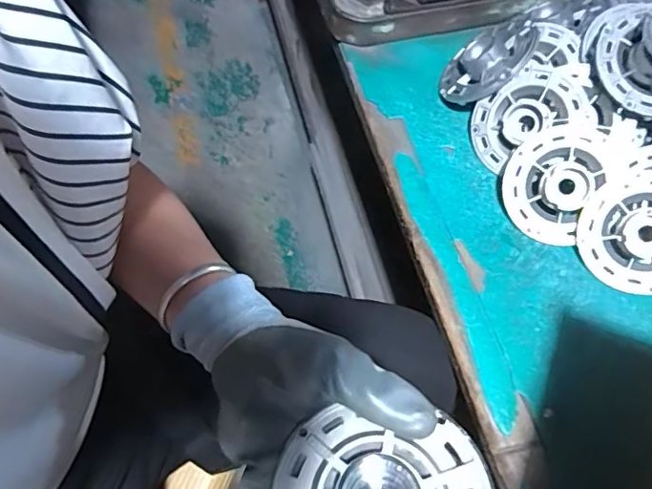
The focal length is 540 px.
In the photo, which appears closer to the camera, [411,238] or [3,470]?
[3,470]

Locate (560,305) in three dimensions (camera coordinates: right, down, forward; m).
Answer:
(0.218, 0.056, 0.498)

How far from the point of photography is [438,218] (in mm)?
535

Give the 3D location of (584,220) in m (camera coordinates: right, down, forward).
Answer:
(0.243, -0.023, 0.505)

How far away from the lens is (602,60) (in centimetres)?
51.7

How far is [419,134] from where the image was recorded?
58.1 centimetres

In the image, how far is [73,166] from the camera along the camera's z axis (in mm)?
261

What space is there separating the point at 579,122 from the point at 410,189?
171 mm

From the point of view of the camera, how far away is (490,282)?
19.82 inches

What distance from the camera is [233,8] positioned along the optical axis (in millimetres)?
1676

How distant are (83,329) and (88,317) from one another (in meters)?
0.014

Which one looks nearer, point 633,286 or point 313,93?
point 633,286

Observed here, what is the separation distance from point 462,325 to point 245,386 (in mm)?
250

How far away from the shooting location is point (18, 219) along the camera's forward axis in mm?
251

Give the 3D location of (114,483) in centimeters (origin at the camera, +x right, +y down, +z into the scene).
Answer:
(-17.9, 20.2, 45.4)

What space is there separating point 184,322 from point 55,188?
0.115m

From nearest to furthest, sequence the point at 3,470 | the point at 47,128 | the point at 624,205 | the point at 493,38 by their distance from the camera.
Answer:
the point at 47,128 → the point at 3,470 → the point at 624,205 → the point at 493,38

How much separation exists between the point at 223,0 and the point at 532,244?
58.53 inches

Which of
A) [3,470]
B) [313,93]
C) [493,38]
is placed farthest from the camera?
[313,93]

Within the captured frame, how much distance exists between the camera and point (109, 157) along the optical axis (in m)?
0.274

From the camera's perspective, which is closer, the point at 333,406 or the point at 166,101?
the point at 333,406

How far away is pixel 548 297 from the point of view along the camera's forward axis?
500mm

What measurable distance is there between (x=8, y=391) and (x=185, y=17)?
1608 mm
